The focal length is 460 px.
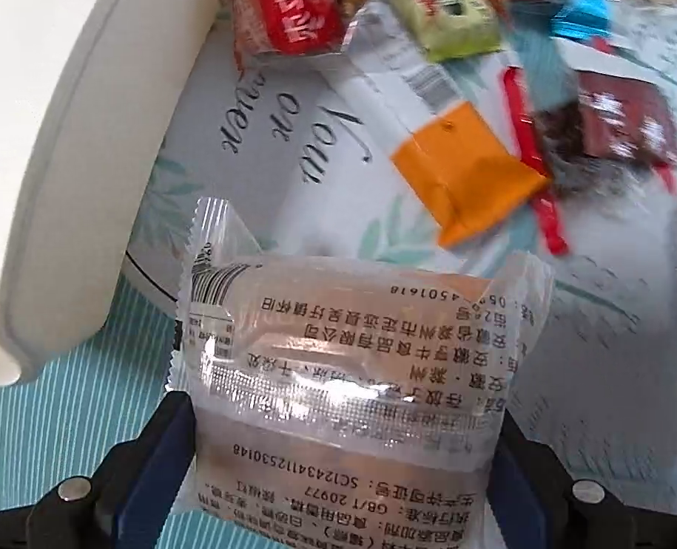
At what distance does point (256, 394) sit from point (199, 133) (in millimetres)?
91

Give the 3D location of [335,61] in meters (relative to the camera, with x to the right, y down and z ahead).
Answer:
(-0.001, -0.070, 0.138)

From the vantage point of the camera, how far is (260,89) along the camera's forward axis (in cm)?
14.0

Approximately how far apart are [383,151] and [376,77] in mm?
25

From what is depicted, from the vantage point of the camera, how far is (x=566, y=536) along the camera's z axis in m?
0.06

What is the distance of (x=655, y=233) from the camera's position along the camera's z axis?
14.1 cm

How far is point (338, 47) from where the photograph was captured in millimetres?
115

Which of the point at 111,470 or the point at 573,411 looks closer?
the point at 111,470

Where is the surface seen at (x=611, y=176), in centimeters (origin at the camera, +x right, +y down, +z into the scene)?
(9.9, -3.6, 14.1)

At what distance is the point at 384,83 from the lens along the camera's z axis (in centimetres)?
13.8

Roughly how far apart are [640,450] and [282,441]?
14.8 cm

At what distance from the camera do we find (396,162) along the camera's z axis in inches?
5.50

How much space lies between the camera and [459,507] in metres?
0.08

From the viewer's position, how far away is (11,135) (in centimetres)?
14.3

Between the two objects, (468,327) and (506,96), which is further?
(506,96)

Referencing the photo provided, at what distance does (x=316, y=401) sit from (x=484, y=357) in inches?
1.33
